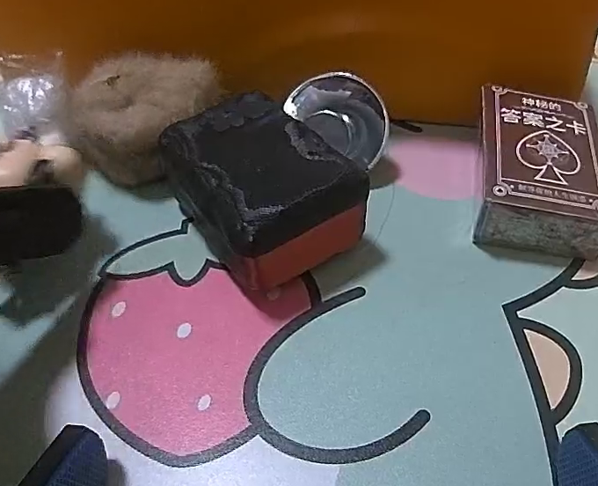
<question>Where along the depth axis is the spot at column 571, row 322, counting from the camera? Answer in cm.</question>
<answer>13.7 centimeters</answer>
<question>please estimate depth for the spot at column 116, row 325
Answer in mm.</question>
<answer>152 millimeters</answer>
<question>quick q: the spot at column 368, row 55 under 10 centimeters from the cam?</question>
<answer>nope</answer>
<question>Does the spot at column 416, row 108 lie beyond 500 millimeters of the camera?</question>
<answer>nope</answer>
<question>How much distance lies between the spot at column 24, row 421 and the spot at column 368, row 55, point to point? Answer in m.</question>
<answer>0.168 meters</answer>
